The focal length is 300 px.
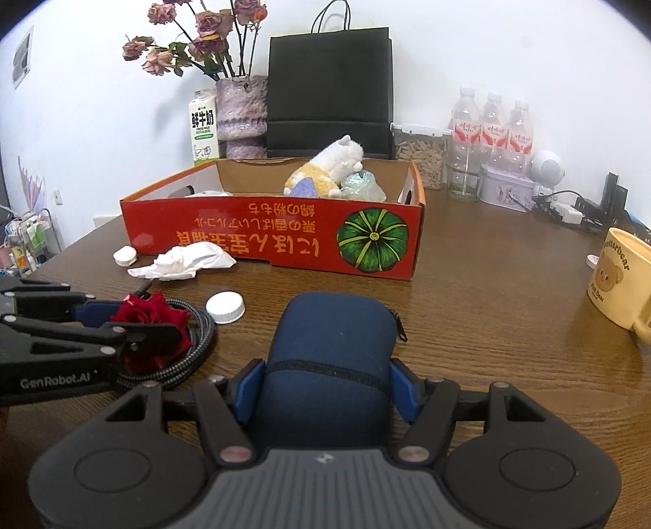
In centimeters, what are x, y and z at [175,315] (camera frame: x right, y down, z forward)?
(-10.0, 1.5, 18.4)

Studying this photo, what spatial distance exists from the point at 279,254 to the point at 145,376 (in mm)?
162

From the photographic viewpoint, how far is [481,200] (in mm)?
499

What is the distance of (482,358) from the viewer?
0.18 metres

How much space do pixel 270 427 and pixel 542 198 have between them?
64.4 cm

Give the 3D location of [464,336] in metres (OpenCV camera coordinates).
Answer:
(0.100, 0.031, 0.203)

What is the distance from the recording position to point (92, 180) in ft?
3.04

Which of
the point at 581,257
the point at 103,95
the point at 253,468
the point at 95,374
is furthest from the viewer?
the point at 103,95

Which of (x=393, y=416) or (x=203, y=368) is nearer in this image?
(x=393, y=416)

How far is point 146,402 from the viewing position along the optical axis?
0.243 ft

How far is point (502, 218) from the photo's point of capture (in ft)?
1.41

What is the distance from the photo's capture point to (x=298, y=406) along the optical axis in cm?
11.3

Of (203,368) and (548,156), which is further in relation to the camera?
(548,156)

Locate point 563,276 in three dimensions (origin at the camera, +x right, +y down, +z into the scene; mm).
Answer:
(281, -20, 277)

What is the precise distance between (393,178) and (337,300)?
32.7cm

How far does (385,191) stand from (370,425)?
38.7 cm

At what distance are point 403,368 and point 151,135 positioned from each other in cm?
102.4

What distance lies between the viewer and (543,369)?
0.558 ft

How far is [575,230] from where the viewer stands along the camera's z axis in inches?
16.58

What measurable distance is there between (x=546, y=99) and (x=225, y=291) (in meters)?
0.74

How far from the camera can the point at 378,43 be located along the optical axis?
40.5 centimetres

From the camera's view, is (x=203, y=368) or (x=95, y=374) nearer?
(x=95, y=374)

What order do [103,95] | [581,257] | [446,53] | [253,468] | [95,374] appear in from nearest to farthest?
1. [253,468]
2. [95,374]
3. [581,257]
4. [446,53]
5. [103,95]
